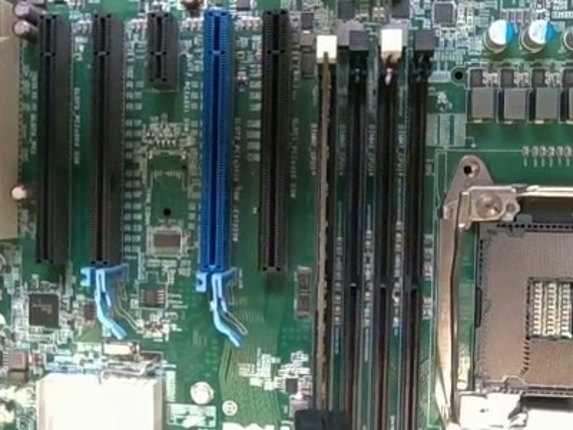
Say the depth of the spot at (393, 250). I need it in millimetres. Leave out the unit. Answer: 198
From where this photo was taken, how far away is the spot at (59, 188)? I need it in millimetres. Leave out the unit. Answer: 205
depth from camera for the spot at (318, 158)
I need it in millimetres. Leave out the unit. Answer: 198
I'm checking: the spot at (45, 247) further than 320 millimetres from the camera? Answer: No.
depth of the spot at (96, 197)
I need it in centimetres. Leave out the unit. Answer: 20.0
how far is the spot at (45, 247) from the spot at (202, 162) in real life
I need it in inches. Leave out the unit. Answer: 2.6
